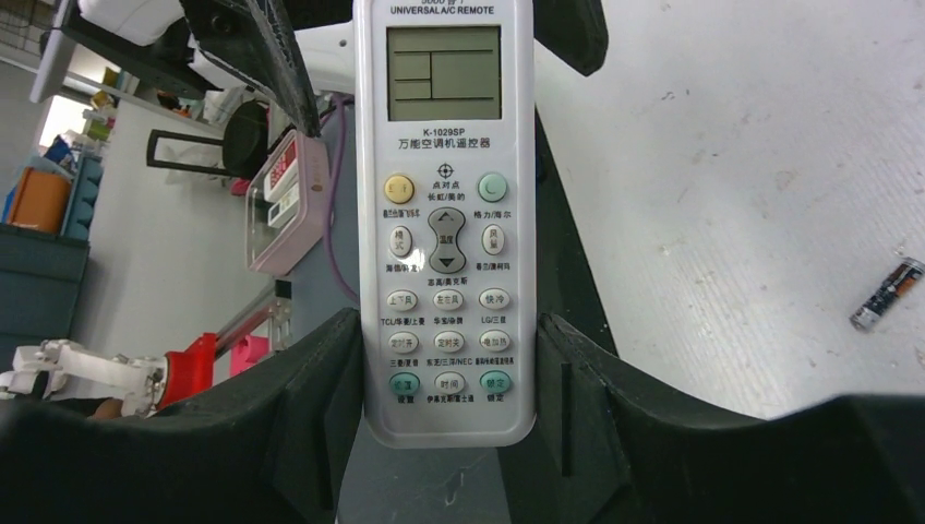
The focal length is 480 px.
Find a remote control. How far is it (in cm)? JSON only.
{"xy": [444, 49], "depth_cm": 12.4}
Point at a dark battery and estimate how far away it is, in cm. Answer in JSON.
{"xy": [903, 277], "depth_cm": 24.4}
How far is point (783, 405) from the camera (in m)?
0.274
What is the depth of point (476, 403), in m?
0.131
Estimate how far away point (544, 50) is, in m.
0.482
